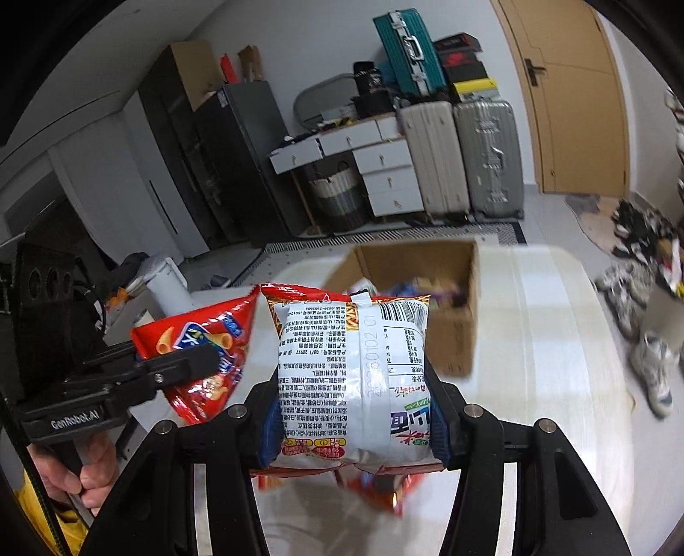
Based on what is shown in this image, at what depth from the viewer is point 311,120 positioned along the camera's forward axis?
6.286ft

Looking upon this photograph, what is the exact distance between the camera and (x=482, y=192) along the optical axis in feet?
4.839

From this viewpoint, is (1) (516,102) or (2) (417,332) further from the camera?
(1) (516,102)

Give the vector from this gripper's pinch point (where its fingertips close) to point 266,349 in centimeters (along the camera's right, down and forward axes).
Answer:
(-17.2, 6.8, 35.9)

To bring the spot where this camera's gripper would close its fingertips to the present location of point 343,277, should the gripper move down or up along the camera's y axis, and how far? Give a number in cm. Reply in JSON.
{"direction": "up", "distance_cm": 6.6}

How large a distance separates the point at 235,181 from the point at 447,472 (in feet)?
8.438

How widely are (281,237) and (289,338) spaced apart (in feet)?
7.955

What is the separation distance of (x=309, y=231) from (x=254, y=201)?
598 millimetres

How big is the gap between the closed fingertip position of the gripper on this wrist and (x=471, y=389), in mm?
238

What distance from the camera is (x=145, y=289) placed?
100.4 cm

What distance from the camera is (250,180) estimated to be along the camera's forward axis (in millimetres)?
2034

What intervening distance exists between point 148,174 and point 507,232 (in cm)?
411.0

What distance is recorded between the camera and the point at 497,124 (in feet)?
3.721

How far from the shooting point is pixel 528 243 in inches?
51.18

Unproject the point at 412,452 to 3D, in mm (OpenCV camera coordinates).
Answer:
(22, 59, 85)

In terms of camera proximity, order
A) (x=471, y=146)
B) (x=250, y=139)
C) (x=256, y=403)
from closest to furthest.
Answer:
(x=256, y=403) → (x=471, y=146) → (x=250, y=139)

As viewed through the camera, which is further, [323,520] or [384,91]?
[384,91]

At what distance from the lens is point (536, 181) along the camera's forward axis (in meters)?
1.665

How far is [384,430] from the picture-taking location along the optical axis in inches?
3.38

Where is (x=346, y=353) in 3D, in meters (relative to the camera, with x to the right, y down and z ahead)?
(-0.003, 0.021, 0.097)

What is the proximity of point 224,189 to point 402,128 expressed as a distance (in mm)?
1802

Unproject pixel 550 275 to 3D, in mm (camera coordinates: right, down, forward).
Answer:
(363, -38, 385)

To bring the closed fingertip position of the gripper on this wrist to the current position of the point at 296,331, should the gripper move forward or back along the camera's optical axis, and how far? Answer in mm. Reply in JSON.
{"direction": "back", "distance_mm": 28}

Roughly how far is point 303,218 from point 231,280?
871 mm

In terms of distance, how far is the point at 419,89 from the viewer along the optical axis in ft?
4.062

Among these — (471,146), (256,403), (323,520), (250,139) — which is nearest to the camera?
(256,403)

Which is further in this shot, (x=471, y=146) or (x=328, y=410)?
(x=471, y=146)
